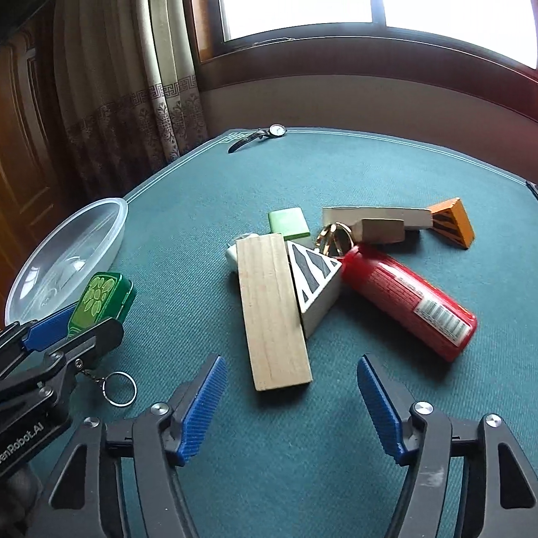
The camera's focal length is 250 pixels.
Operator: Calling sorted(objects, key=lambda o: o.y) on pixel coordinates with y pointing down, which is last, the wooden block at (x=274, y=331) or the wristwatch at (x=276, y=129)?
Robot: The wooden block
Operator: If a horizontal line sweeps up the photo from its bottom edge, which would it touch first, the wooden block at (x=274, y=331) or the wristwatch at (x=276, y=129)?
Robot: The wooden block
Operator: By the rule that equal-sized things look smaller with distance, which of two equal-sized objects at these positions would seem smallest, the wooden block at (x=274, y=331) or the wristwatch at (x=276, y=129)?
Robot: The wristwatch
